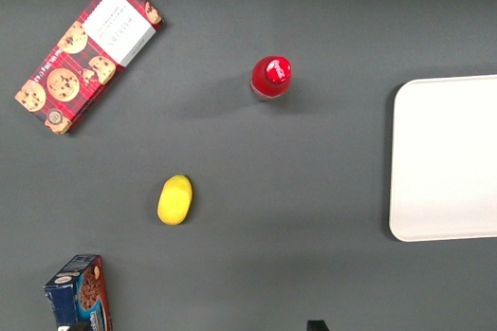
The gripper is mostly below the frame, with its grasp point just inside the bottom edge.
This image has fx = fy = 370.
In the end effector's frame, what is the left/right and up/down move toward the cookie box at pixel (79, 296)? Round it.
left 0.20 metres; down 0.15 metres
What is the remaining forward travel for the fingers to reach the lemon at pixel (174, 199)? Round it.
0.42 metres
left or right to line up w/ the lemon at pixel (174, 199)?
left
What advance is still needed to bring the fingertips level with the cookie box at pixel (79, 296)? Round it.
0.37 metres
